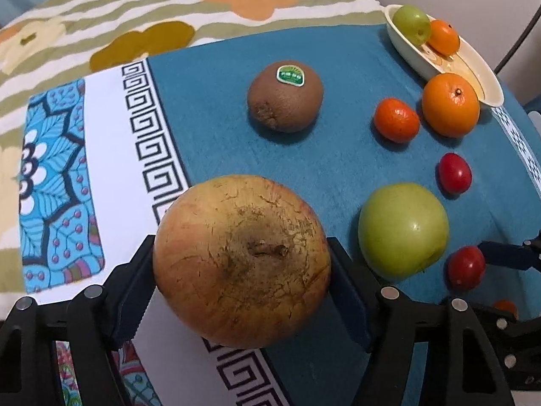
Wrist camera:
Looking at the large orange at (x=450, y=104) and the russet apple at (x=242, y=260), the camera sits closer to the russet apple.
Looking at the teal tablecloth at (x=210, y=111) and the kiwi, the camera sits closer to the kiwi.
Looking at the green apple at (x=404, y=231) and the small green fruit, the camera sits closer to the green apple.
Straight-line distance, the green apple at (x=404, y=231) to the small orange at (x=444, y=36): 31.9cm.
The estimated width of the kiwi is 4.8cm.
